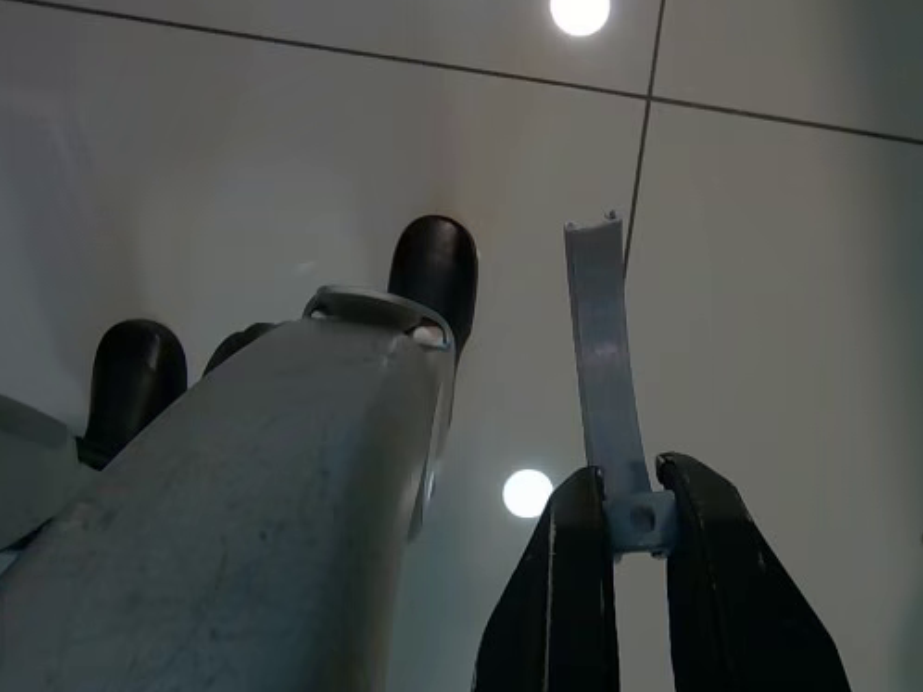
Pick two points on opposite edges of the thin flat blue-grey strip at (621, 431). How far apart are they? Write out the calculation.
Actual span: about 4.9 cm
Opposite edges: (583, 226), (643, 551)
Span in the image = sqrt((643 - 583)^2 + (551 - 226)^2) = 330 px
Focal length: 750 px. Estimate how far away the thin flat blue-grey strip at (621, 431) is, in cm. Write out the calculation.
Distance = focal length * actual span / span in the image = 750 * 4.9 / 330 = 11.1 cm
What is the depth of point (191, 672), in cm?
9.6
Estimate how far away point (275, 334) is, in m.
0.221
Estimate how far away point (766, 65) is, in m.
0.608
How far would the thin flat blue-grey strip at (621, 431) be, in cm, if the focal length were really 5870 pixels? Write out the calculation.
Distance = focal length * actual span / span in the image = 5870 * 4.9 / 330 = 87.2 cm
